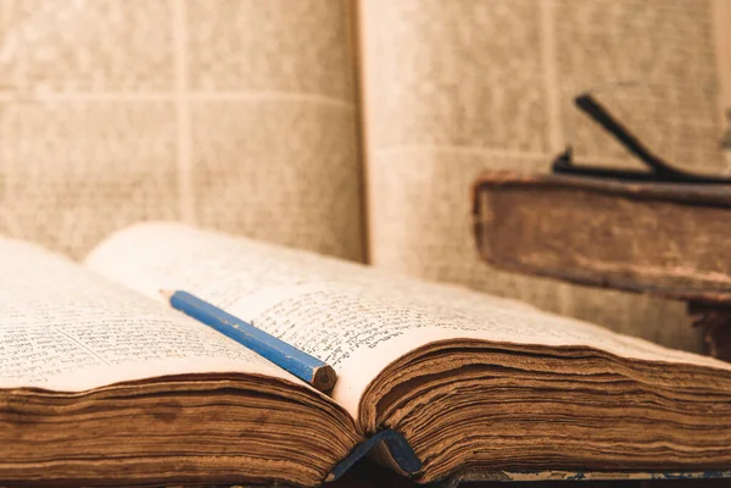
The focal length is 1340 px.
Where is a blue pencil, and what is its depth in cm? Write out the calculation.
Pixel: (256, 340)
Opposite edges: (160, 290), (334, 382)
Size in the image = sqrt((334 - 160)^2 + (382 - 290)^2) = 197 px
True size ≈ 6.8 cm
Distance = focal length * true size / size in the image = 1340 * 6.8 / 197 = 46.3 cm
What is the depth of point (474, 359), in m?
0.431
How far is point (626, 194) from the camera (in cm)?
60.2
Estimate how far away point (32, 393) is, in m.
0.381
